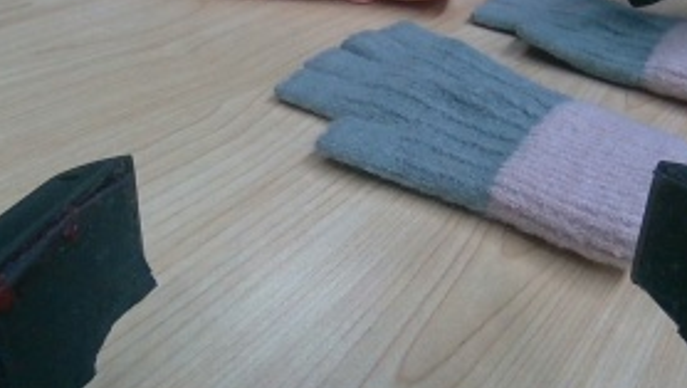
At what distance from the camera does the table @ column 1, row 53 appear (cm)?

About 24.7 centimetres from the camera.

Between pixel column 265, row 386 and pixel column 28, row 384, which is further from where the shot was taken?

It's pixel column 265, row 386.

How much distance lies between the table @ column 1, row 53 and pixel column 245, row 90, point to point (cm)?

Somewhere around 12.0 centimetres.

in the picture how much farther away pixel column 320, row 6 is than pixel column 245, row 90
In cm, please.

Just about 7.5 centimetres.

